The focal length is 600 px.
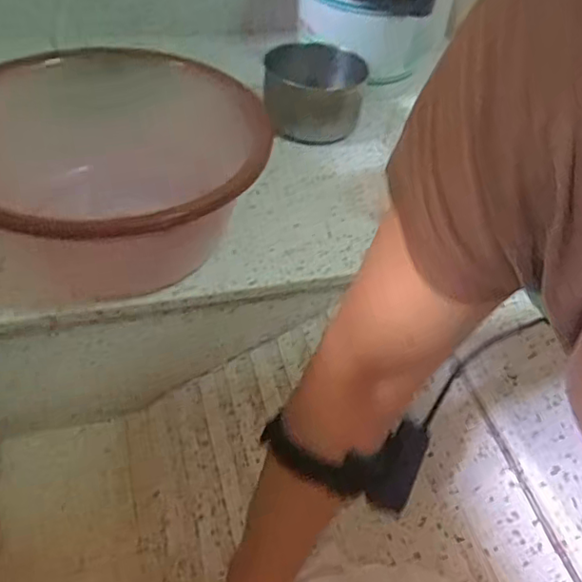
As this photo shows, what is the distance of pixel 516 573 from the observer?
45.6 cm

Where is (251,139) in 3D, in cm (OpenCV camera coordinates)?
(-5.2, -19.8, 77.9)

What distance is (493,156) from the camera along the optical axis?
0.241m

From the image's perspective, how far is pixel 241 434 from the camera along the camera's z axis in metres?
0.627

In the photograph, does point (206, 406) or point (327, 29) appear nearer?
point (206, 406)

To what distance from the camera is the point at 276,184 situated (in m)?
0.705

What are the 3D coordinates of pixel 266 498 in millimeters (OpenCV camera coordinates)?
(-19, 166, 475)

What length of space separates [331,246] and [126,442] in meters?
0.317

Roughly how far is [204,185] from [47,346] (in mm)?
307

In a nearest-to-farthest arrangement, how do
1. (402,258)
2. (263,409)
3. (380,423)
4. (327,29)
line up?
(402,258) < (380,423) < (263,409) < (327,29)

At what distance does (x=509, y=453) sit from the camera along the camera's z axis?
50.2cm

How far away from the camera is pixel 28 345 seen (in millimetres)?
580

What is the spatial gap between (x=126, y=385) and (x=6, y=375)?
12.1 centimetres

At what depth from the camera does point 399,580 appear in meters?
0.471

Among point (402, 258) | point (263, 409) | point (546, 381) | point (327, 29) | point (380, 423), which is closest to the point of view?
point (402, 258)

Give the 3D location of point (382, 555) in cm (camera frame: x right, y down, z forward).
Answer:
(7.8, 22.4, 50.5)

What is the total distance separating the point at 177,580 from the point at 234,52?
2.504ft

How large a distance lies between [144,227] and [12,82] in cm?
27.0

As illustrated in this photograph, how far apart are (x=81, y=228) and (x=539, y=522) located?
0.424m

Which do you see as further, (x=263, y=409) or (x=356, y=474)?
(x=263, y=409)

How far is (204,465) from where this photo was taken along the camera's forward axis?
62.4cm

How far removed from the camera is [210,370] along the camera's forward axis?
679mm

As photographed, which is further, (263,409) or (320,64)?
(320,64)
